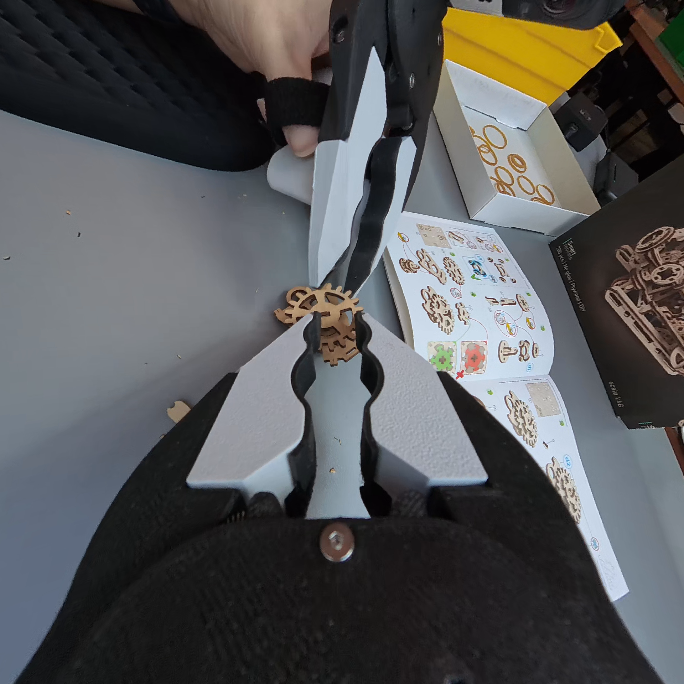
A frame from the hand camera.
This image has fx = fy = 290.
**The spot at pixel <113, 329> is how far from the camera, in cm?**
about 14.3 cm

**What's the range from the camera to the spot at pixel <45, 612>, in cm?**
about 10.5 cm

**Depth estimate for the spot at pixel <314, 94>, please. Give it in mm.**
about 136 mm

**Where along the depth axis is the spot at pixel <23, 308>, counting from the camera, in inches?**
about 5.2 in

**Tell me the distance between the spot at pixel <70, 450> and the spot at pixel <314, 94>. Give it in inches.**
about 7.6 in

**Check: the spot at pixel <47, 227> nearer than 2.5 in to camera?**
no

